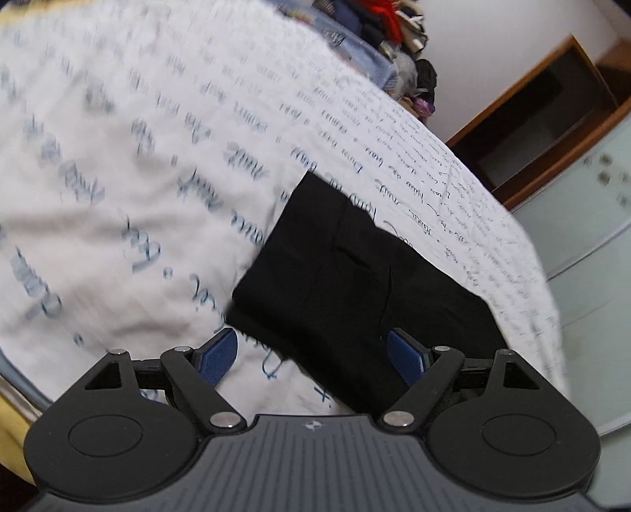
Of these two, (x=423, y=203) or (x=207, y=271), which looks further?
(x=423, y=203)

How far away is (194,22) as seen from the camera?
34.5cm

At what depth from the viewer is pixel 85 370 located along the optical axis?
4.06 inches

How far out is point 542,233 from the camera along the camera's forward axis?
123.3 centimetres

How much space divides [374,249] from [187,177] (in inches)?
6.72

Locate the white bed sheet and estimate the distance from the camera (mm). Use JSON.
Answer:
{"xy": [138, 177], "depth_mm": 171}

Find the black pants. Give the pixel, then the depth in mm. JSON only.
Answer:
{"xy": [355, 283], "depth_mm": 232}

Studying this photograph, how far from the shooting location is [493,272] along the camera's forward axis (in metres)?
0.48

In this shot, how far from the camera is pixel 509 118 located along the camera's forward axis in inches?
105.39

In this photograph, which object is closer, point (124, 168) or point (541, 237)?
point (124, 168)

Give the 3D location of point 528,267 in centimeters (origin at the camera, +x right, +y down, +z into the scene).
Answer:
(58.9, 1.4, 65.8)

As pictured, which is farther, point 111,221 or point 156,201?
point 156,201

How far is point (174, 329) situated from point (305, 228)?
0.426 feet

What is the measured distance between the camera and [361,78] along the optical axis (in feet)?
2.15

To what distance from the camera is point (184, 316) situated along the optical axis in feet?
0.49

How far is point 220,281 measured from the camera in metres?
0.17

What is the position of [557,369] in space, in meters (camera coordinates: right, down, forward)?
(0.562, 0.247, 0.474)

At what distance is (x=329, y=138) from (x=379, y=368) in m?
0.28

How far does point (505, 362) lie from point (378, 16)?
2.32 meters

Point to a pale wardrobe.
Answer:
[592,220]
